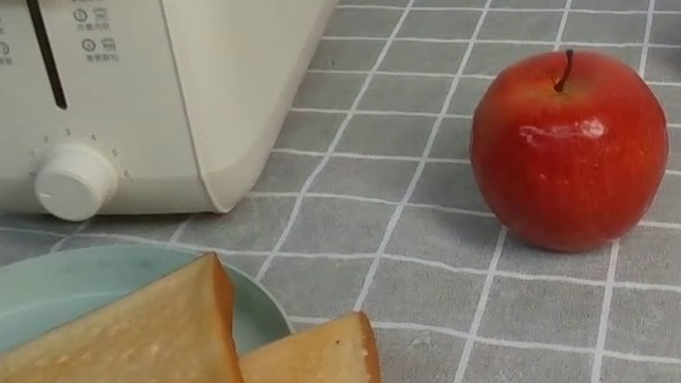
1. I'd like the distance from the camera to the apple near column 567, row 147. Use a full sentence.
The estimated depth of the apple near column 567, row 147 from the camera is 41.6 cm.
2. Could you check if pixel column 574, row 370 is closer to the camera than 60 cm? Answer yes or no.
Yes.
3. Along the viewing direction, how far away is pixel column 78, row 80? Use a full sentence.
The photo places pixel column 78, row 80 at a depth of 45.0 cm.
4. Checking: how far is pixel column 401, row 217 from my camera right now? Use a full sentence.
Along the camera's viewing axis, pixel column 401, row 217 is 49.1 cm out.
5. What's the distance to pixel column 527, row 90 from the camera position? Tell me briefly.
The depth of pixel column 527, row 90 is 43.2 cm.
